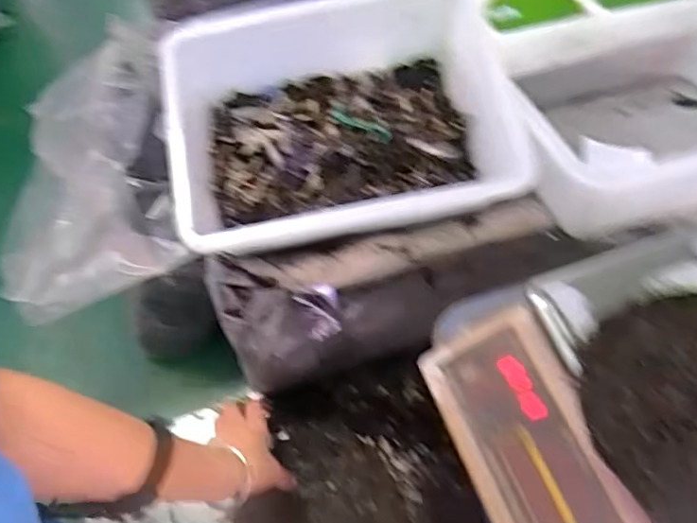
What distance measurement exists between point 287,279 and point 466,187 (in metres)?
0.209

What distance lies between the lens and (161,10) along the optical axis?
91.4cm

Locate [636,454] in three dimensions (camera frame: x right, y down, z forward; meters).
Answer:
(0.200, 0.135, 0.419)

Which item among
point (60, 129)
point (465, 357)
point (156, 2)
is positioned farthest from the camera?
point (60, 129)

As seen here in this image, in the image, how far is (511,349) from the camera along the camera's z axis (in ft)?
1.675

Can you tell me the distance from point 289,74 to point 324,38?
0.071m

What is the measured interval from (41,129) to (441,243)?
4.167 feet

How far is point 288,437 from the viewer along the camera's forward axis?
702 mm

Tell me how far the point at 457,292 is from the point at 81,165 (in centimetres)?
81.4

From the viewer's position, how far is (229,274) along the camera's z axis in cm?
62.8

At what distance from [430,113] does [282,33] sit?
0.641ft

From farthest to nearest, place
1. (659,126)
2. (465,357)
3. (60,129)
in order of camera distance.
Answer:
(60,129)
(659,126)
(465,357)

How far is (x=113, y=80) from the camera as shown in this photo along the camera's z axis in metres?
1.263

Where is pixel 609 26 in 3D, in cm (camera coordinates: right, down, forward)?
(32.0, -29.1, 72.9)

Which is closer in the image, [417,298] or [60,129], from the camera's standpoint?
[417,298]

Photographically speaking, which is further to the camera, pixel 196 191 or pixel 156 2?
pixel 156 2

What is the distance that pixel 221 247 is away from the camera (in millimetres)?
558

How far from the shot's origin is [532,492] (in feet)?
1.587

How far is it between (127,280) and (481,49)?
0.744 meters

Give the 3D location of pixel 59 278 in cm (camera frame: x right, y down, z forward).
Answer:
(-55.8, 3.2, 107.1)

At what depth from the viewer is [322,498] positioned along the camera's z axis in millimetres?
671

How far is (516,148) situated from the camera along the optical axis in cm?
59.5

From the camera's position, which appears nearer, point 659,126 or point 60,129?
point 659,126
